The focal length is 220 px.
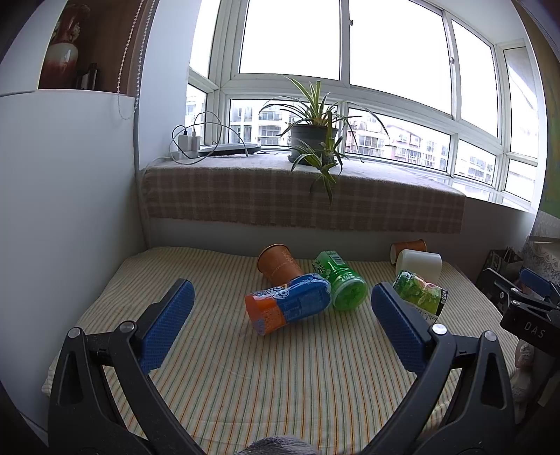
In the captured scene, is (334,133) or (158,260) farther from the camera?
(334,133)

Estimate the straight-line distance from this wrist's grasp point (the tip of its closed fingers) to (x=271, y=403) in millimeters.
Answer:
181

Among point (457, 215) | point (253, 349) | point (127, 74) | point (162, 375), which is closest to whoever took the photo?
point (162, 375)

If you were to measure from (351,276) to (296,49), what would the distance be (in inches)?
49.44

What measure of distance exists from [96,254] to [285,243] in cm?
44.8

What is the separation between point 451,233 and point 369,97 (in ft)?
3.044

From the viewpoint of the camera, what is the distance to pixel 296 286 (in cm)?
30.3

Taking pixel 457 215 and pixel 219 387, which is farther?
pixel 457 215

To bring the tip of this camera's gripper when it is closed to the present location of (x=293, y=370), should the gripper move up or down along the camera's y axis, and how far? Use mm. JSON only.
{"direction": "down", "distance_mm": 157}

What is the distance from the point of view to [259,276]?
0.424 m

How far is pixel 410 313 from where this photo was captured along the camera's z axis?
7.3cm

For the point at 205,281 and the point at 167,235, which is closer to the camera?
the point at 205,281

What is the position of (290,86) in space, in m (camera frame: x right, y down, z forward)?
(0.053, -0.741, 1.023)

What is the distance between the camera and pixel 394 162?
3.965ft

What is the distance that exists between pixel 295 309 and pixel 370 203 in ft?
1.078

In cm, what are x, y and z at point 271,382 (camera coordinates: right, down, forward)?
(-1.1, 19.6, 21.0)

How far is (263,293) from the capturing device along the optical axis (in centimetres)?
28.5

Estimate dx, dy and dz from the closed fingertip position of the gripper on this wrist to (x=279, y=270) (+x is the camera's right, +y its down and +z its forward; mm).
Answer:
(-2, 48, 231)

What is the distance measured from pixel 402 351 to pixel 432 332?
16 mm

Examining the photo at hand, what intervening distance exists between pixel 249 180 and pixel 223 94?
2.853 ft

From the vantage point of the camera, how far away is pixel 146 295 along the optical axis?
322 mm

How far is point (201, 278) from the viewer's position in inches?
15.52

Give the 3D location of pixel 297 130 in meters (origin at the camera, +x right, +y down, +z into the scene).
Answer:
(0.046, -0.254, 0.563)

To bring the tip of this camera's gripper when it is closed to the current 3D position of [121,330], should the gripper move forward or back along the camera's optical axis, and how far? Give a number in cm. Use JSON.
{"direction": "back", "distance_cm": 7.2}

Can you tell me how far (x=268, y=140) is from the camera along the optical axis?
119.8 centimetres

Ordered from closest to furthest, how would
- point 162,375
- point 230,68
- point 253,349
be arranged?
point 162,375
point 253,349
point 230,68

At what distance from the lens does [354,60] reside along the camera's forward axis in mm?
988
